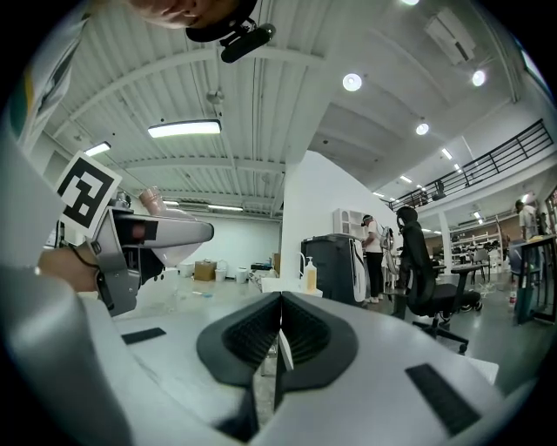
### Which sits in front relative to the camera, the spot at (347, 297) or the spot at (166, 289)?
The spot at (347, 297).

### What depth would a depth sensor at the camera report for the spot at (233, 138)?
6.3 feet.

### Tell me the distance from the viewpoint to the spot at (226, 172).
9.5 feet.

